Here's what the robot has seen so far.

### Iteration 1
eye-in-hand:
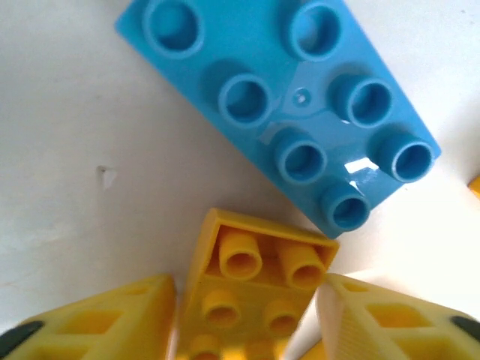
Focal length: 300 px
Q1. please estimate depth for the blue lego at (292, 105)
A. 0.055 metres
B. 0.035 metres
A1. A


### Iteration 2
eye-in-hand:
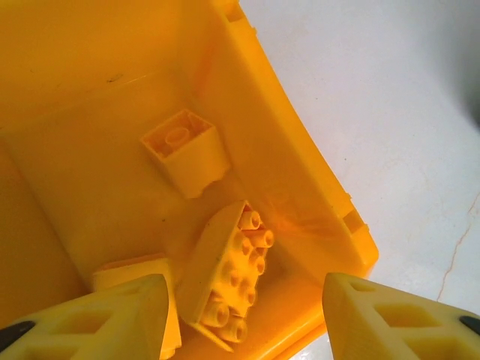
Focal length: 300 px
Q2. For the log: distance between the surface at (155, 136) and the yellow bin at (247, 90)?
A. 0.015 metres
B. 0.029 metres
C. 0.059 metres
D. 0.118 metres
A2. C


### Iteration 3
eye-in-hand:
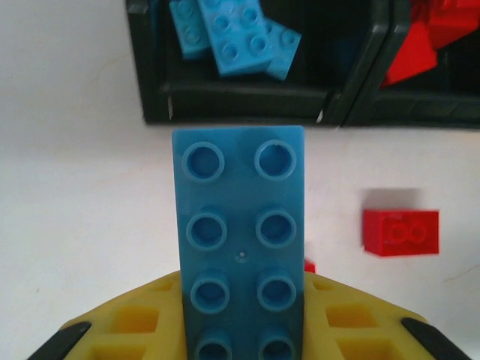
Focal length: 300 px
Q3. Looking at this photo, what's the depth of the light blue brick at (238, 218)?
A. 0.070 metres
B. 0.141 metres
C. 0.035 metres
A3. A

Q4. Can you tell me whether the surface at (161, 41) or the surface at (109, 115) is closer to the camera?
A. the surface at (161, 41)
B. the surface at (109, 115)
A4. A

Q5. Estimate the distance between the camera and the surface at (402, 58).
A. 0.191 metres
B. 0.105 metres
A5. A

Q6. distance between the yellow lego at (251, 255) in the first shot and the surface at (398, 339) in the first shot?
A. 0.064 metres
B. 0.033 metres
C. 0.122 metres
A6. B

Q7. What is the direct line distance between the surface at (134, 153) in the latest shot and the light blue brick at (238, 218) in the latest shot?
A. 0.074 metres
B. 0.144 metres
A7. B


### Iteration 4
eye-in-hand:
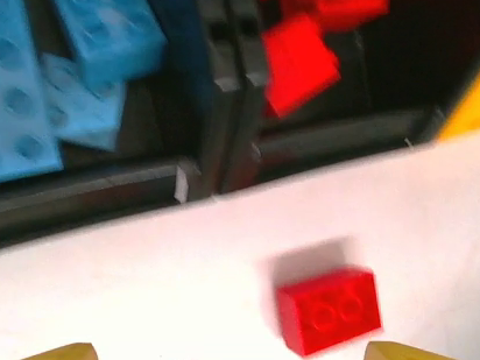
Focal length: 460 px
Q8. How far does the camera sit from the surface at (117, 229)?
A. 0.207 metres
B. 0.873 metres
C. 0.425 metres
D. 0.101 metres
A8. A

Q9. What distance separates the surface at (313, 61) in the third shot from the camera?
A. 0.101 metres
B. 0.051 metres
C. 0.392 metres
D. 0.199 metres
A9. D


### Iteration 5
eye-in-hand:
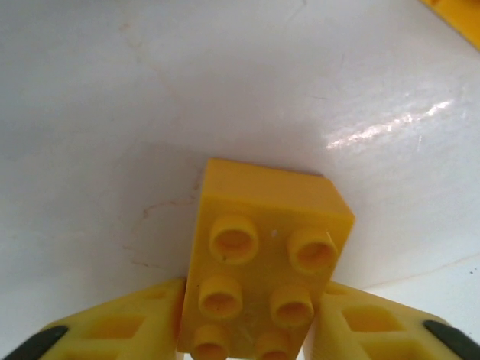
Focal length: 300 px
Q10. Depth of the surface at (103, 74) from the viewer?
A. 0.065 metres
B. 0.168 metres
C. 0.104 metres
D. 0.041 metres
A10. A


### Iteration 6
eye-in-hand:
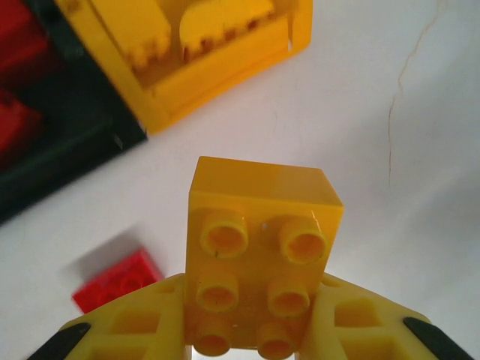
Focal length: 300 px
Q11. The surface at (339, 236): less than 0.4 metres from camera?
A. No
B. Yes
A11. B

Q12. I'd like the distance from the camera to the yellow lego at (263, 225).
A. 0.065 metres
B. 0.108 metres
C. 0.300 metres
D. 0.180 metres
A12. A

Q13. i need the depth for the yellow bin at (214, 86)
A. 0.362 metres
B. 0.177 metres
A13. B

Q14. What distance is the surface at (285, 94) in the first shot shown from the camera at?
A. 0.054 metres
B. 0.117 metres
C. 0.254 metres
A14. A

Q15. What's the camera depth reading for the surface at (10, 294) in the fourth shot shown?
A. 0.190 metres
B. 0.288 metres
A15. A

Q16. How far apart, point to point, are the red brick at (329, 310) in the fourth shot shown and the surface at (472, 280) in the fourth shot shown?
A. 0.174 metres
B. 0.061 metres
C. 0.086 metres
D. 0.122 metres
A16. D

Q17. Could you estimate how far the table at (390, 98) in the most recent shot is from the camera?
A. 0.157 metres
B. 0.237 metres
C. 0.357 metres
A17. B

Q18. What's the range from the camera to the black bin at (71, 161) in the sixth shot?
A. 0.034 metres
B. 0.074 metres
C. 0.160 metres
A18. C

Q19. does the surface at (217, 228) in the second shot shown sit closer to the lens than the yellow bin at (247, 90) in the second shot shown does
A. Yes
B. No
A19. B

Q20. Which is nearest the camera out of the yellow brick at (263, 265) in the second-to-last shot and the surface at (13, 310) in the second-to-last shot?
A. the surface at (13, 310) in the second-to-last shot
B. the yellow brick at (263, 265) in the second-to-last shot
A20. B

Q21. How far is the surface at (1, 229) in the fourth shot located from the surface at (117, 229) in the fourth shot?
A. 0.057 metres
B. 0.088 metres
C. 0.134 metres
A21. A

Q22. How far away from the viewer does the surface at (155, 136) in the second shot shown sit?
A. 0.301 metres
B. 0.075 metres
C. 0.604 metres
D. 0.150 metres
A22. D

